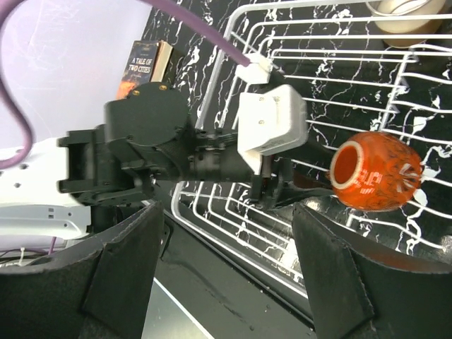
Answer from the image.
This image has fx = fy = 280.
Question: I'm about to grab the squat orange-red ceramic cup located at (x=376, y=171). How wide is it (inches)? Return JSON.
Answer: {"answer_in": 3.4}

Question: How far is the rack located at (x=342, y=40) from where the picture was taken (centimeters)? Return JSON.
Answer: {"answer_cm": 40.0}

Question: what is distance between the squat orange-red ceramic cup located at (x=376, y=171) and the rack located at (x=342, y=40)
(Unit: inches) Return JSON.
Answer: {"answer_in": 9.4}

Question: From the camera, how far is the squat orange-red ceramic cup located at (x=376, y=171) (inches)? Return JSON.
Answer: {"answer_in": 10.3}

